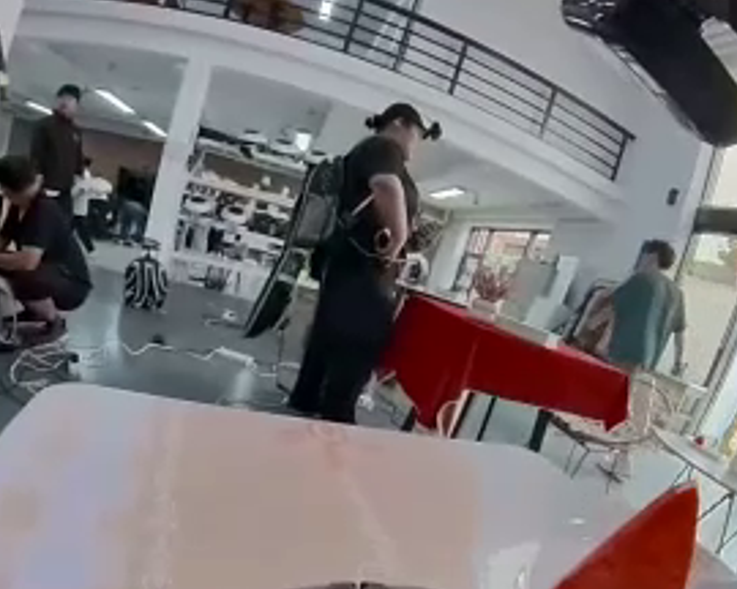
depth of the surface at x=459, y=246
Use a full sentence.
Looking through the camera, the surface at x=459, y=246 is about 7.86 metres away.
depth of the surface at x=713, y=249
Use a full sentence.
Looking through the camera, the surface at x=713, y=249 is about 4.02 metres away.
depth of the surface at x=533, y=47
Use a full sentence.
Looking through the camera, the surface at x=533, y=47 is about 4.97 metres away.
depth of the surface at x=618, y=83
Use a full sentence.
Looking through the camera, the surface at x=618, y=83 is about 5.21 metres away.
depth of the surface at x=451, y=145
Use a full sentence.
Looking through the camera, the surface at x=451, y=145 is about 4.79 metres away.
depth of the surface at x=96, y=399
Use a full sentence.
Looking through the camera, the surface at x=96, y=399 is about 0.34 metres away.
